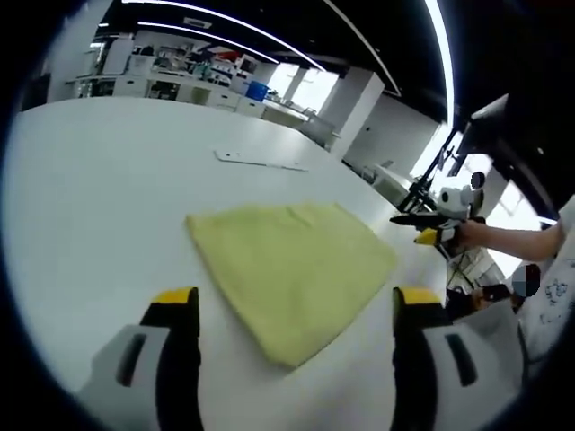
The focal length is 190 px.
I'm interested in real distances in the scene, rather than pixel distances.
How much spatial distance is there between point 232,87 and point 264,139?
246.3 cm

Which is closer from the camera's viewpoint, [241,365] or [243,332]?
[241,365]

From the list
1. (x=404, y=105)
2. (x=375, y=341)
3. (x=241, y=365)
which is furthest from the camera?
(x=404, y=105)

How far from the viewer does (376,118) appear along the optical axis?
14.471 ft

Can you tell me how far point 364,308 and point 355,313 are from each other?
0.98 inches

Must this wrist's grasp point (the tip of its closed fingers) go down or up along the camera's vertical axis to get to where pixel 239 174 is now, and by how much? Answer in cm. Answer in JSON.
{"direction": "up", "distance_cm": 12.5}

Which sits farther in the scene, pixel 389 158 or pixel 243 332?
pixel 389 158

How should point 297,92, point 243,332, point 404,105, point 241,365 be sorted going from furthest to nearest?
point 297,92 > point 404,105 > point 243,332 > point 241,365

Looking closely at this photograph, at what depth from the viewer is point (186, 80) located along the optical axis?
5.450ft

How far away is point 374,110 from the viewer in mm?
4432

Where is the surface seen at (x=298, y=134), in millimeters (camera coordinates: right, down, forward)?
(24, -475, 1111)

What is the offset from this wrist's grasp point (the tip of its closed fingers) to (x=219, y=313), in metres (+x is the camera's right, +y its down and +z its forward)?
(-0.068, 0.047, 0.025)

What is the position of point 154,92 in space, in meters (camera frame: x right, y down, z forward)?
(-3.225, -2.699, 2.774)

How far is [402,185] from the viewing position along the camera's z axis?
203.1 cm

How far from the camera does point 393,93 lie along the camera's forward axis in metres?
3.895

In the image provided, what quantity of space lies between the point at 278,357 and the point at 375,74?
16.020ft

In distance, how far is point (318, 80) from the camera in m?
5.016

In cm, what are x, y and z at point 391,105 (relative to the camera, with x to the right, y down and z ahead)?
(263.1, -287.0, 409.5)

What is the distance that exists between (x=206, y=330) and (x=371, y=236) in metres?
0.379

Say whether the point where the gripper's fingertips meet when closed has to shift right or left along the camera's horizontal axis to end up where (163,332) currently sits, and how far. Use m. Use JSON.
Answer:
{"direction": "left", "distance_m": 0.059}

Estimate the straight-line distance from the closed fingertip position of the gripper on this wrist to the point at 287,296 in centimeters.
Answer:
8.8

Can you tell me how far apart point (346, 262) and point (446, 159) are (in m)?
2.008

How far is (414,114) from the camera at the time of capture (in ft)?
12.212

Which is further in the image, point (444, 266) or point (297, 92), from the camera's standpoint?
point (297, 92)

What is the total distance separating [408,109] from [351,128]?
178.5cm

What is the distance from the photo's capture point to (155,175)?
0.814 ft

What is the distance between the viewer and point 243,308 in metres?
0.164
